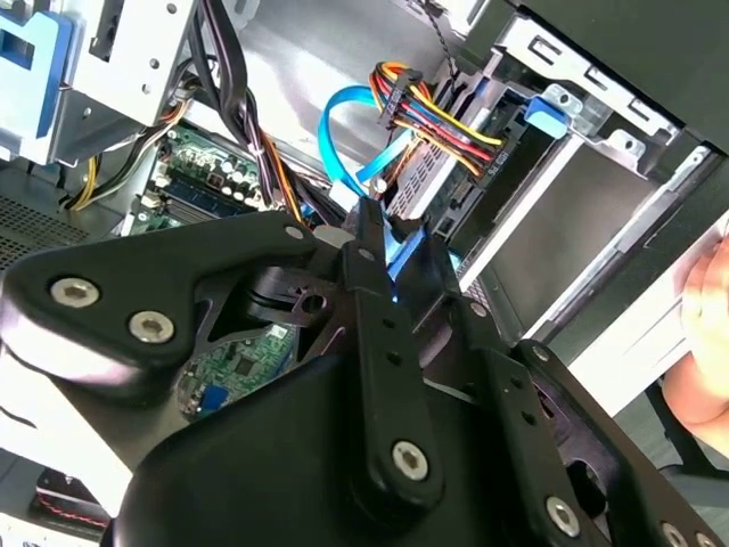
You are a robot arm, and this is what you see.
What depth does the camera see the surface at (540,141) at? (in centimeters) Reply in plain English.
Maybe 19 centimetres.
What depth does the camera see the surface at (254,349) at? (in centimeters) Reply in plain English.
Maybe 42 centimetres.
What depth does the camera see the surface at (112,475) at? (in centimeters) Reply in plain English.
Maybe 6 centimetres.
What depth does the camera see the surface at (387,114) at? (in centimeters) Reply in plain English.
Maybe 18 centimetres.
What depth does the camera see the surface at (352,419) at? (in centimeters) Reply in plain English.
Maybe 7 centimetres.
